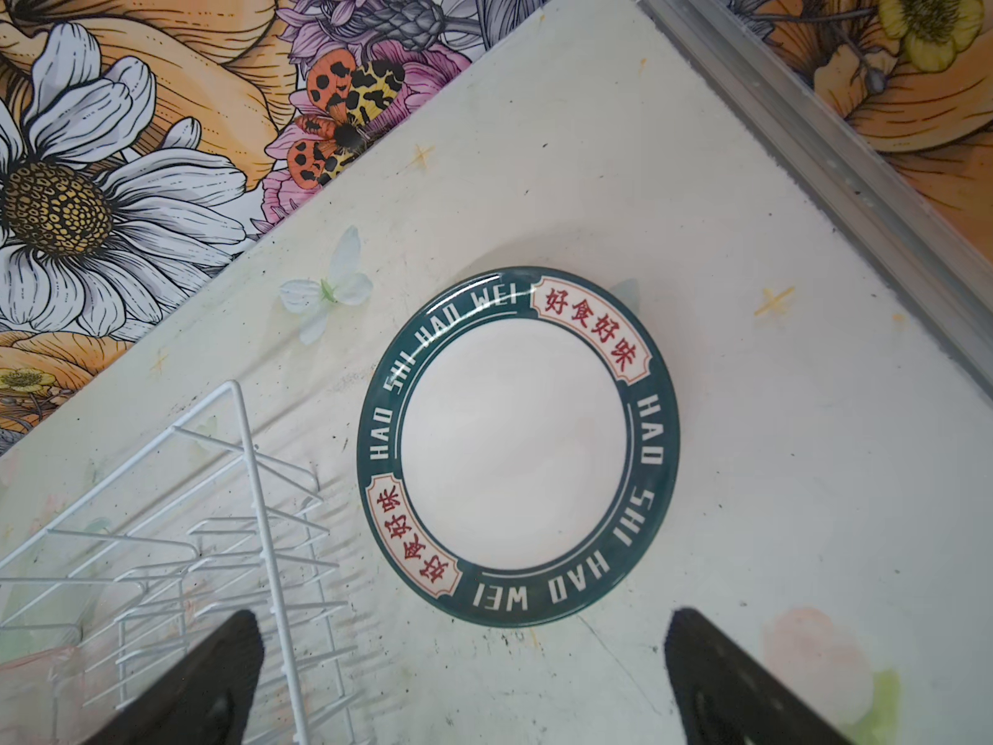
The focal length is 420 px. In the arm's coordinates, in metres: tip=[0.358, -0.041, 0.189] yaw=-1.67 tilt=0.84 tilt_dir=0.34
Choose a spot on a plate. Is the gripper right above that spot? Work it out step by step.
Plate: pixel (519, 441)
Where the gripper would land: (577, 568)
Offset right in the picture ~ -0.035 m
Offset up in the picture ~ 0.069 m
Picture right, in the arm's axes = (cos(yaw), sin(yaw)) = (cos(-1.67), sin(-1.67)) = (-0.099, -0.995)
Picture up, in the arm's axes = (-sin(yaw), cos(yaw)) = (0.995, -0.099)
Move = offset right * picture right + offset up * picture up = -0.035 * (-0.099, -0.995) + 0.069 * (0.995, -0.099) = (0.072, 0.028) m
Goal = tip + move = (0.358, -0.041) + (0.072, 0.028) = (0.430, -0.013) m
Length of the move = sqrt(0.072**2 + 0.028**2) = 0.077 m
Lined up (within 0.02 m)? 0.077 >= 0.02, so no
